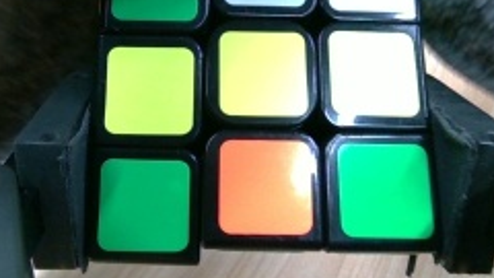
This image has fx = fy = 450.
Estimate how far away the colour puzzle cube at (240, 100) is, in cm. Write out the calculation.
Real size ≈ 6.2 cm
Edge pixels: (91, 108), (422, 92)
Size in the image = sqrt((422 - 91)^2 + (108 - 92)^2) = 331 px
Distance = focal length * real size / size in the image = 450 * 6.2 / 331 = 8.4 cm
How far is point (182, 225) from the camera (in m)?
0.079
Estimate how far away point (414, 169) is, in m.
0.080
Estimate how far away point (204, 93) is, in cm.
8.5
